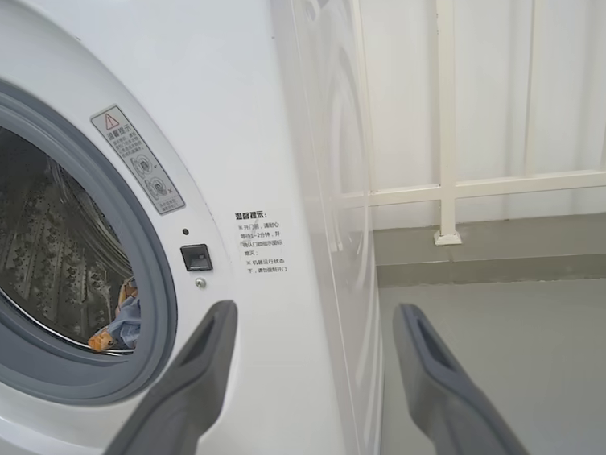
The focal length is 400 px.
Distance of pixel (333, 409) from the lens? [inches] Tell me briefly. 12.1 inches, roughly.
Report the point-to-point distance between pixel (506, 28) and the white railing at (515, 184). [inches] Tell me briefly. About 13.5 inches, straight-line.
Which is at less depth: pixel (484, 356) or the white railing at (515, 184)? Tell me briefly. Pixel (484, 356) is closer to the camera.
